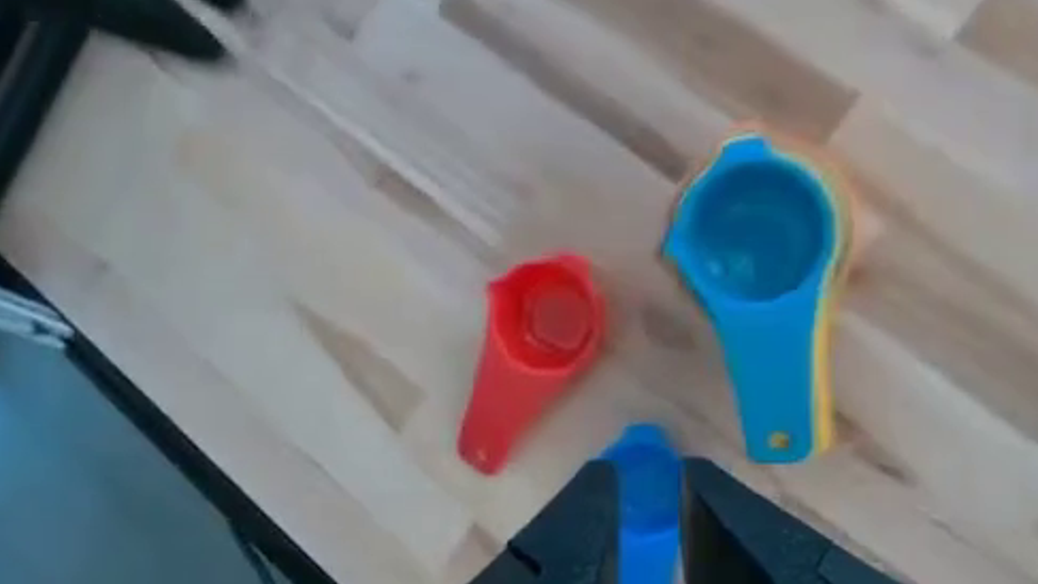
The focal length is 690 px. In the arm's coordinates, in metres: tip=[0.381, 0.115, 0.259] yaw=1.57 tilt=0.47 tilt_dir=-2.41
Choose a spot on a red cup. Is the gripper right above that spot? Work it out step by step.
Red cup: at (544, 325)
Where the gripper would land: (761, 403)
Error right in the image ≈ -0.120 m
Error up in the image ≈ 0.038 m
Image right, in the arm's axes = (cos(yaw), sin(yaw)) = (cos(1.57), sin(1.57)) = (0.001, 1.000)
Image up, in the arm's axes = (-sin(yaw), cos(yaw)) = (-1.000, 0.001)
Move = error right × image right + error up × image up = -0.120 × (0.001, 1.000) + 0.038 × (-1.000, 0.001) = (-0.038, -0.120) m
Target = tip + move = (0.381, 0.115) + (-0.038, -0.120) = (0.343, -0.005) m
Length of the move = √((-0.038)² + (-0.120)²) = 0.126 m
Lined up (within 0.02 m)? 0.126 ≥ 0.02, so no
